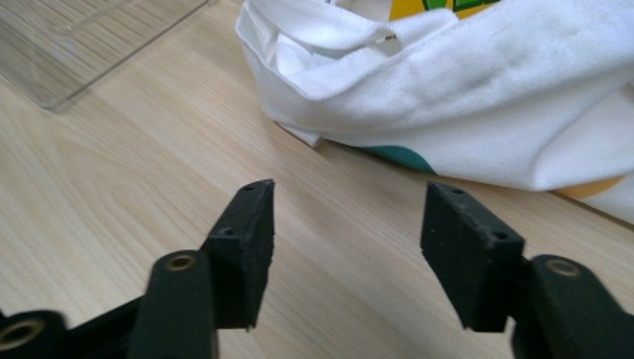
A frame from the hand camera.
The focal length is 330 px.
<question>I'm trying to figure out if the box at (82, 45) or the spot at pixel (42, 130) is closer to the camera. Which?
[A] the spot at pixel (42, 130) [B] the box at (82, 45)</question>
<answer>[A] the spot at pixel (42, 130)</answer>
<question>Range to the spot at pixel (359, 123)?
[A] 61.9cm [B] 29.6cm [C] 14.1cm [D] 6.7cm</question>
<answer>[C] 14.1cm</answer>
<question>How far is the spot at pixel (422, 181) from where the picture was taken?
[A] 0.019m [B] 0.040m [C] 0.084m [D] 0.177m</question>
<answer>[D] 0.177m</answer>
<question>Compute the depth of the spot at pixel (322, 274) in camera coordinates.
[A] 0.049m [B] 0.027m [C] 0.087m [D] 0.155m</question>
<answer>[D] 0.155m</answer>
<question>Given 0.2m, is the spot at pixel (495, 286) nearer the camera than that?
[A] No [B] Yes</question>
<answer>[B] Yes</answer>
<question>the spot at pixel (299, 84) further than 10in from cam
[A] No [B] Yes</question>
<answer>[A] No</answer>
